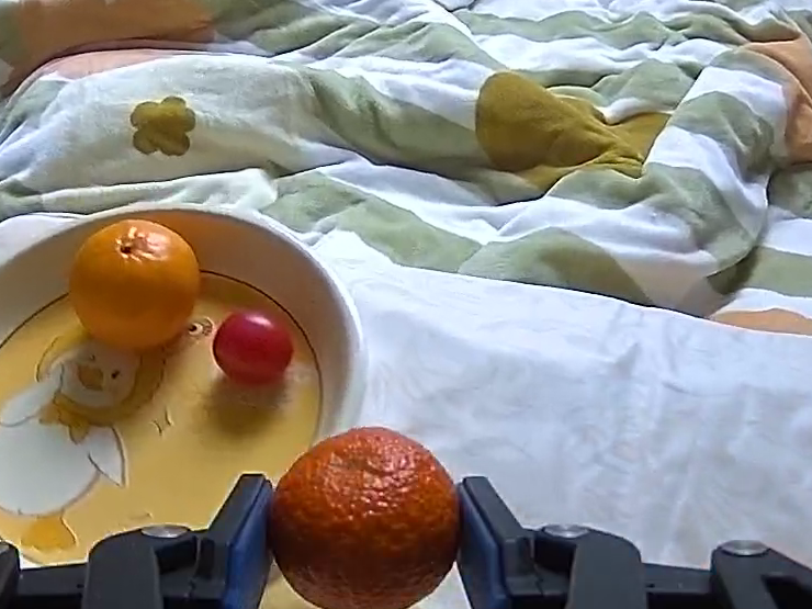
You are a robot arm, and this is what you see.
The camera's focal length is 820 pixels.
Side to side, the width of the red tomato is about 1.3 in.
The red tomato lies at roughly 12.7 in from the camera.
